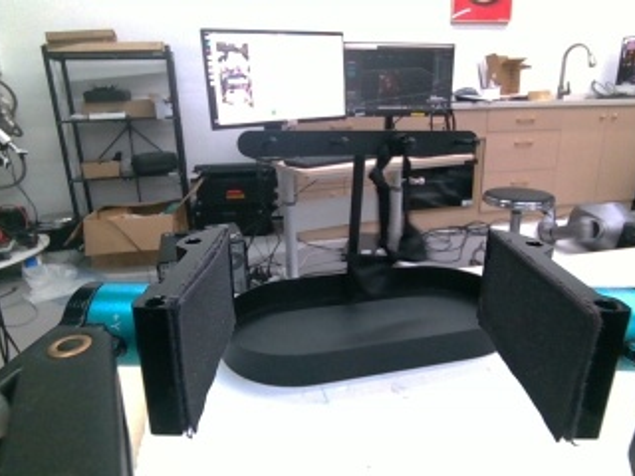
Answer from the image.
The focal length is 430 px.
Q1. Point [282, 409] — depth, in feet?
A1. 1.1

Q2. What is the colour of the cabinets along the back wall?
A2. Light wood brown

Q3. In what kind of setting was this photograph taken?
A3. It was taken in an indoor laboratory or workshop.

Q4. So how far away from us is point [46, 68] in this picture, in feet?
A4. 8.0

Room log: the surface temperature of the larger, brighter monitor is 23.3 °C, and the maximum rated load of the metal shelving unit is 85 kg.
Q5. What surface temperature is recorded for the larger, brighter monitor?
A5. The recorded surface temperature of the monitor is 23.3 °C.

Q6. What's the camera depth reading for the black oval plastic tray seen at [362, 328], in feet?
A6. 1.4

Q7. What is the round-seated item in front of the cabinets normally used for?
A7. Sitting on

